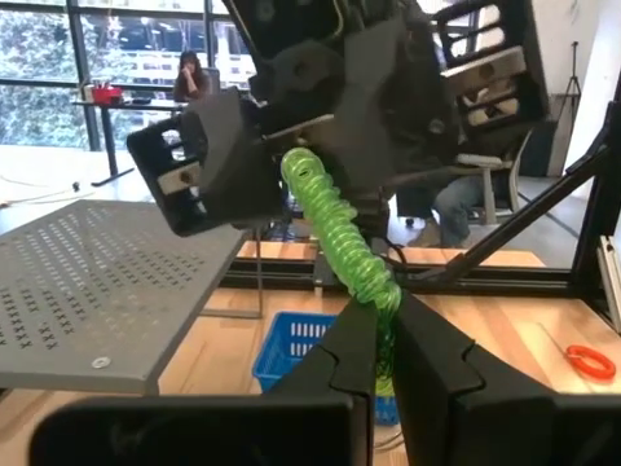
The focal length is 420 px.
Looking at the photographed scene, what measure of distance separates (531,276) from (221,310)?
0.49 meters

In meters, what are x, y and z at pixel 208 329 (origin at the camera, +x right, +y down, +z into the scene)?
(-0.130, 0.125, 0.553)

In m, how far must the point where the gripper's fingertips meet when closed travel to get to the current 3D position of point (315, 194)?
0.04

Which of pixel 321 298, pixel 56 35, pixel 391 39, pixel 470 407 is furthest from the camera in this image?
pixel 56 35

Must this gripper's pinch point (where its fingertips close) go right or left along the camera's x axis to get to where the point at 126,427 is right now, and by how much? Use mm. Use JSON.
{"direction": "left", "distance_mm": 35}

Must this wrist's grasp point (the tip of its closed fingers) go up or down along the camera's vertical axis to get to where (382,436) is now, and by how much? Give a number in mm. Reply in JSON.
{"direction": "down", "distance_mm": 170}

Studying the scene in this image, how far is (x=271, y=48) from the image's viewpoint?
0.594 ft

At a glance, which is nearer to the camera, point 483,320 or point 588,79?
point 483,320

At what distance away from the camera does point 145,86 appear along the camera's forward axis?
4.14m

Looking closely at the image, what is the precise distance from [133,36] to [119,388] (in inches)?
179.49

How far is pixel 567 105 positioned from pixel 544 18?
2.709 feet

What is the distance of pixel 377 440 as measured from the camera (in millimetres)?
379

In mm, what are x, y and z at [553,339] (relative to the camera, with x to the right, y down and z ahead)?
(321, 141, 525)

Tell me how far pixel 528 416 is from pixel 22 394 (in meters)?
0.53

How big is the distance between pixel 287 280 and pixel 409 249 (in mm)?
267

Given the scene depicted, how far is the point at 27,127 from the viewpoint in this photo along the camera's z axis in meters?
4.43

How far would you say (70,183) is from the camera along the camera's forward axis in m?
3.83

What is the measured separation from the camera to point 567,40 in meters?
3.68

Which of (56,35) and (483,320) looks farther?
(56,35)

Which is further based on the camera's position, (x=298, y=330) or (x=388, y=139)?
(x=298, y=330)

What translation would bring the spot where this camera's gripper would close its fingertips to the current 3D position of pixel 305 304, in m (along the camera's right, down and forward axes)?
(-0.025, 0.084, 0.501)

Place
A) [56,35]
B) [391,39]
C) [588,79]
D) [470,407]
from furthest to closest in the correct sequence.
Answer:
1. [56,35]
2. [588,79]
3. [391,39]
4. [470,407]

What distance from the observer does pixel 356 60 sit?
165mm

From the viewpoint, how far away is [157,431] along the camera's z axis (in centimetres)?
3.6

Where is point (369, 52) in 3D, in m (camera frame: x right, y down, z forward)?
(0.023, -0.069, 0.160)

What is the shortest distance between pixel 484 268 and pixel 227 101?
0.61 metres

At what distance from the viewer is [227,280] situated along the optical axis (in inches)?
26.01
